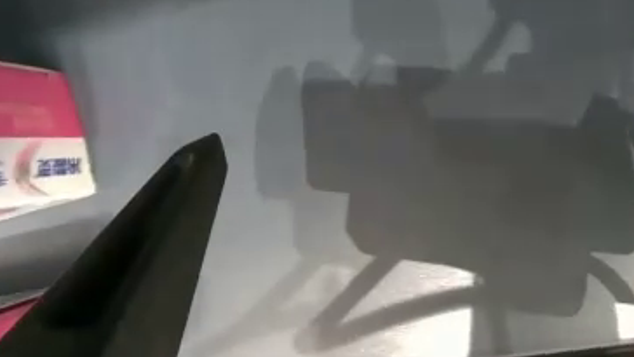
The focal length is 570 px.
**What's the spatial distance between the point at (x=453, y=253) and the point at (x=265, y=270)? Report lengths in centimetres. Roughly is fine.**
6 centimetres

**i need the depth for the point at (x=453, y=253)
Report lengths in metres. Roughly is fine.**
0.17 metres

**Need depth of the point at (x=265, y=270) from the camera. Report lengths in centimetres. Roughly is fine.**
20 centimetres

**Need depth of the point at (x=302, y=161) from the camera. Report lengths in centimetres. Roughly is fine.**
19 centimetres

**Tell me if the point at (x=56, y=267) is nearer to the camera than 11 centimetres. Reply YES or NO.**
NO

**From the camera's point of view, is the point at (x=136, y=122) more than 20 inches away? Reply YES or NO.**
NO

